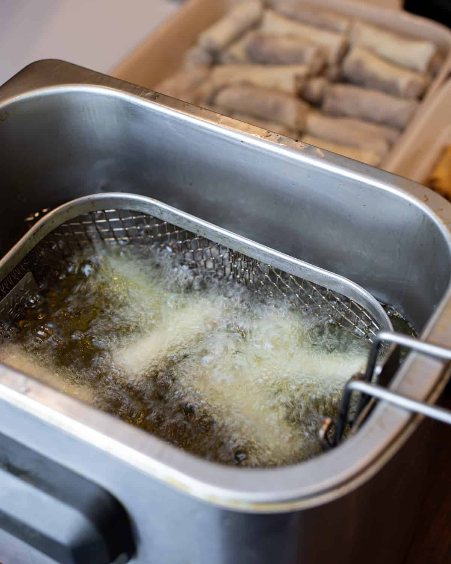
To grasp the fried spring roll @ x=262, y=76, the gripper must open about 2cm.
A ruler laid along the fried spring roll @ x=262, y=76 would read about 9cm.
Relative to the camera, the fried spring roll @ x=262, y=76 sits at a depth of 89cm.
